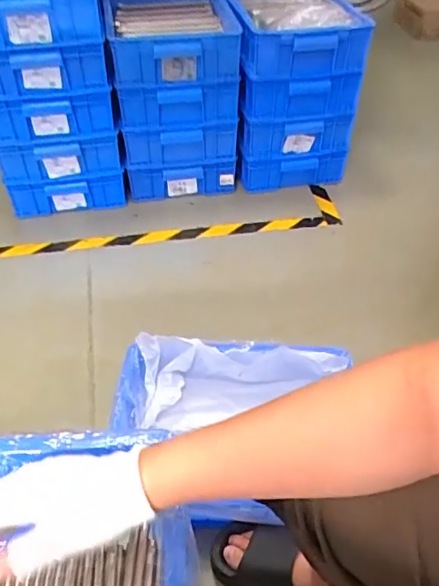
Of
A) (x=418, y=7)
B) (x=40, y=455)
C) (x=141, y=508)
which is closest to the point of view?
(x=141, y=508)

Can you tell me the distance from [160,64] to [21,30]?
27.4cm

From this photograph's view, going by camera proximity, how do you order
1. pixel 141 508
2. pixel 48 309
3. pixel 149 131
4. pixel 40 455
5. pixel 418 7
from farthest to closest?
pixel 418 7, pixel 149 131, pixel 48 309, pixel 40 455, pixel 141 508

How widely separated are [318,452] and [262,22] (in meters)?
1.12

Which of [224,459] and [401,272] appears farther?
[401,272]

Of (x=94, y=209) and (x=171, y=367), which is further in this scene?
(x=94, y=209)

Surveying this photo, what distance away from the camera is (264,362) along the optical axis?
2.988ft

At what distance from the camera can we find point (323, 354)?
0.91m

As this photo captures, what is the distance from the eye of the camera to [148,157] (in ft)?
4.37

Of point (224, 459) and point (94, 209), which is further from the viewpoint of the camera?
point (94, 209)

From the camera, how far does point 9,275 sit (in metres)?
1.14

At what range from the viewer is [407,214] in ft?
4.82

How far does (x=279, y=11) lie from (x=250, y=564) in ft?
3.82

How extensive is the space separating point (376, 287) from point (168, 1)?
85.6 centimetres

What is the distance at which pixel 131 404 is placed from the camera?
33.96 inches

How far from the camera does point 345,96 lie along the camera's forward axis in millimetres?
1353

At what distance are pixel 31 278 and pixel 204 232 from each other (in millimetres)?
423

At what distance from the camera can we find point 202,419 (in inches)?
38.17

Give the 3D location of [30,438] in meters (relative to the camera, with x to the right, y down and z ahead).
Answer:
(-0.170, 0.131, 0.467)

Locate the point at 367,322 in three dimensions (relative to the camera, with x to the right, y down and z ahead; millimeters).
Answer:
(363, 74, 1283)

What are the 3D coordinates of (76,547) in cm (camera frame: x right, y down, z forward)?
(-9.7, 17.1, 34.2)

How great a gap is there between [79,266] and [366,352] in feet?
2.38

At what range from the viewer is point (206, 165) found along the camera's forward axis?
138.8 cm
